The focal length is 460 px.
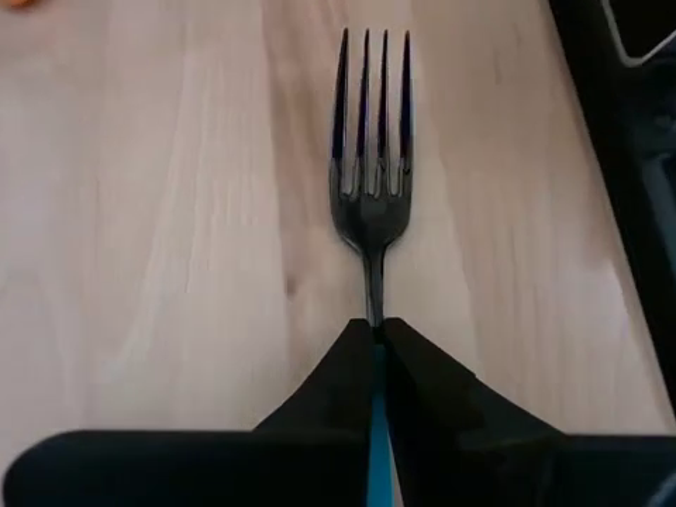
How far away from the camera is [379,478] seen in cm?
9.9

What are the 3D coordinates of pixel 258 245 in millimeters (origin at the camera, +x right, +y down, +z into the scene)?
(-21, -2, 118)

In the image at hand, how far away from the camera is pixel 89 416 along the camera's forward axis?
103 millimetres

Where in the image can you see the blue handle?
(378, 421)

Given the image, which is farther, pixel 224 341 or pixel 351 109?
pixel 351 109

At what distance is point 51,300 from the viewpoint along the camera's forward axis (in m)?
0.11

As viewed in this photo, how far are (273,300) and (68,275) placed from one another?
0.05 meters

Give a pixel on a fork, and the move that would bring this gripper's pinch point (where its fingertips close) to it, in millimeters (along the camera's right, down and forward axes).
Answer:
[371,216], offset (0, -30, 9)

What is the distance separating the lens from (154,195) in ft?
0.39

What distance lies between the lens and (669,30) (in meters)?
0.11

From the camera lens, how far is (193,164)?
0.12m

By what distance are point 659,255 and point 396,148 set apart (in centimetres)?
7.6

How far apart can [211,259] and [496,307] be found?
74mm

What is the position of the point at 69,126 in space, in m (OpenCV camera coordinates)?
(-0.074, -0.035, 0.124)

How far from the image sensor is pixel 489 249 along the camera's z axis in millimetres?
123

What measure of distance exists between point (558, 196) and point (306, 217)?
7.2cm

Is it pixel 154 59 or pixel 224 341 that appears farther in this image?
pixel 154 59

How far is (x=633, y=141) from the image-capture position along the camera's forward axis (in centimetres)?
12.9
